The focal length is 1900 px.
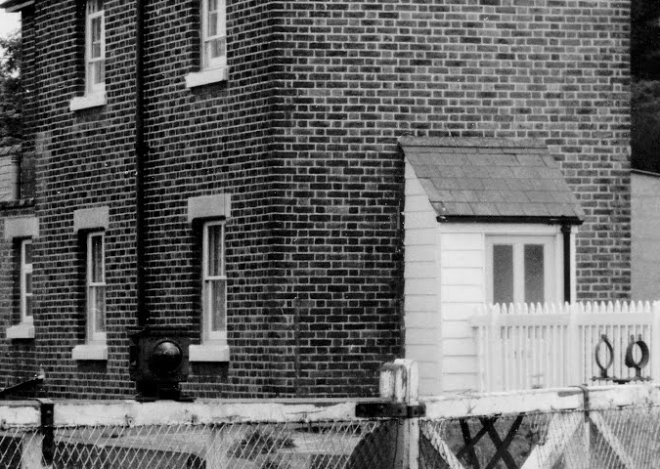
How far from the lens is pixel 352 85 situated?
18350 millimetres

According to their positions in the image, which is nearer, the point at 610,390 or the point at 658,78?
the point at 610,390

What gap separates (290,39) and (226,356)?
321cm

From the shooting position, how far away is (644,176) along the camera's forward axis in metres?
20.3

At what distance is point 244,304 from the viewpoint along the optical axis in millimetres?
18663

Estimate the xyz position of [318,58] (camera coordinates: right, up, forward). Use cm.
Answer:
(-11, 169, 1825)

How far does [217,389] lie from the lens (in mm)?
18961

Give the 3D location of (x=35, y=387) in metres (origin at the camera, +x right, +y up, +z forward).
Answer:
(-3.55, -1.85, 22.81)

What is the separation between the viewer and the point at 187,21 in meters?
19.6

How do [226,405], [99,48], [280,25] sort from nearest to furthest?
1. [226,405]
2. [280,25]
3. [99,48]

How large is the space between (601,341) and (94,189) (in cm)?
713

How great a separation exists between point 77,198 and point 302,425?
13.4m

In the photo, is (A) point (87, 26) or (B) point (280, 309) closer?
(B) point (280, 309)

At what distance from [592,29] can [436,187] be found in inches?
102

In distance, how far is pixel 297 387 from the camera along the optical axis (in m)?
18.1

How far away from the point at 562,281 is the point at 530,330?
1.10m

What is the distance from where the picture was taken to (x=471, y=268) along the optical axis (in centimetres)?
1810

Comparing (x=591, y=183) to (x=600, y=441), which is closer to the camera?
(x=600, y=441)

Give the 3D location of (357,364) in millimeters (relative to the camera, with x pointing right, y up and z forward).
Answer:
(257, -1241, 18223)

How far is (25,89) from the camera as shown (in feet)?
76.5

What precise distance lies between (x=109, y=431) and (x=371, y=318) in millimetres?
4784

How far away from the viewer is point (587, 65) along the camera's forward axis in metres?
19.2

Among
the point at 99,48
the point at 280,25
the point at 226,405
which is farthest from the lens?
the point at 99,48
